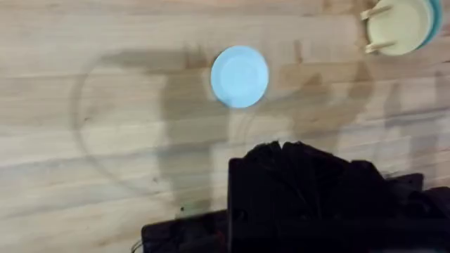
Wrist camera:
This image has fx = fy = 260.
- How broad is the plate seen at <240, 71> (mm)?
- About 113 mm.
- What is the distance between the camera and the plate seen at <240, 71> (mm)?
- About 490 mm.
